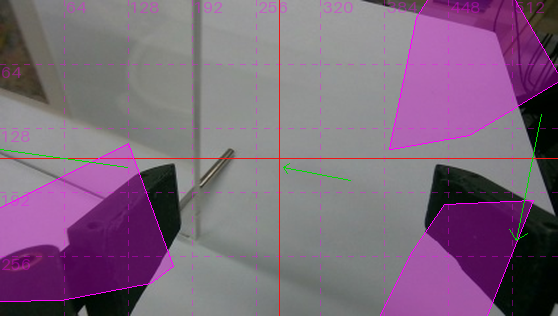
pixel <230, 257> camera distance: 15.8 cm.
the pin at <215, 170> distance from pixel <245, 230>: 5.0 cm.
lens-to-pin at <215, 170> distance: 19.6 cm.
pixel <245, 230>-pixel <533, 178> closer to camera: Pixel <245, 230>.
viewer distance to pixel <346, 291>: 15.1 cm.
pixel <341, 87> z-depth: 27.6 cm.
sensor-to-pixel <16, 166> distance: 18.5 cm.
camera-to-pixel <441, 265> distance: 16.5 cm.
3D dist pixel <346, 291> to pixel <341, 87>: 18.8 cm.
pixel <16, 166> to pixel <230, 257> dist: 15.5 cm.
